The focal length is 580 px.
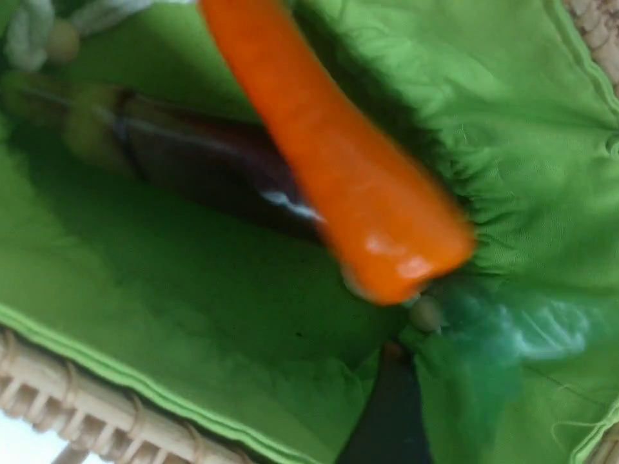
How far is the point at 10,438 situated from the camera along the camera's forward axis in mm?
230

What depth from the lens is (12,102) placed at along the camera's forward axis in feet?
0.59

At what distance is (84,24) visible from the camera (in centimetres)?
19.7

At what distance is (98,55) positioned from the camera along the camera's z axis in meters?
0.20
